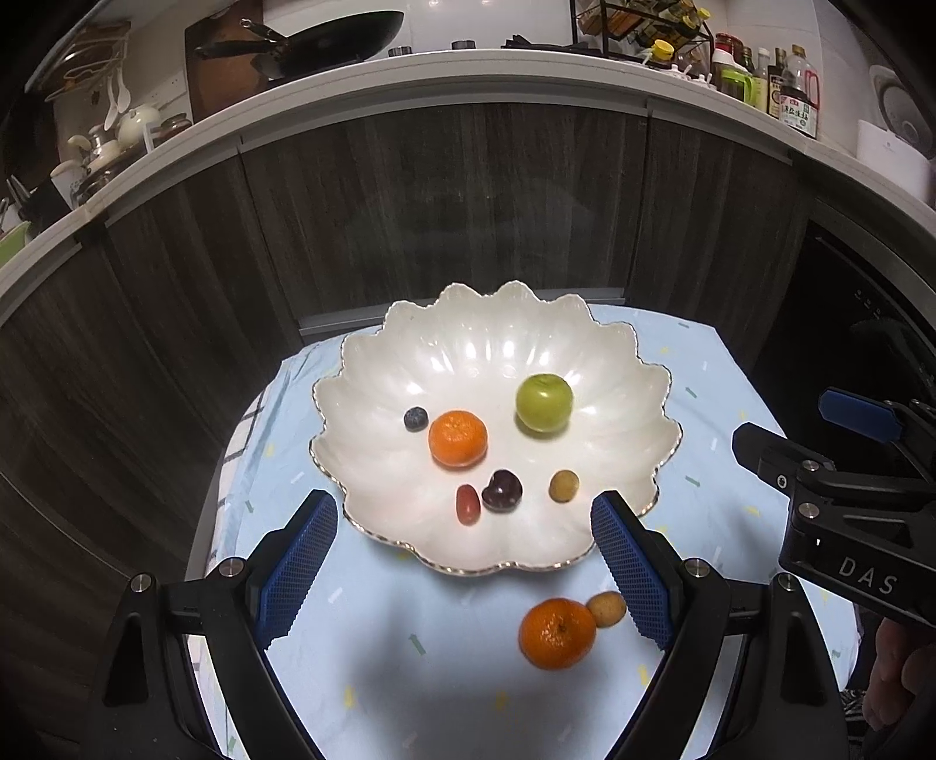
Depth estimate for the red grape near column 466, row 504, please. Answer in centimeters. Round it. The camera is 25 cm from the red grape near column 466, row 504.
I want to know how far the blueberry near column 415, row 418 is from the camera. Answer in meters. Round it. I'd say 0.31 m.
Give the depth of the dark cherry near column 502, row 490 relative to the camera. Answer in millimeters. I'd estimate 248 mm.
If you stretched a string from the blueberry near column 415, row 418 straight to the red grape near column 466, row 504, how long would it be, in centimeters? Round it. roughly 9 cm
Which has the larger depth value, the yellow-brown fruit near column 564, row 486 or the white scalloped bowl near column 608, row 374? That would be the white scalloped bowl.
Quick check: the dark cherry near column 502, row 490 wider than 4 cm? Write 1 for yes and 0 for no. 0
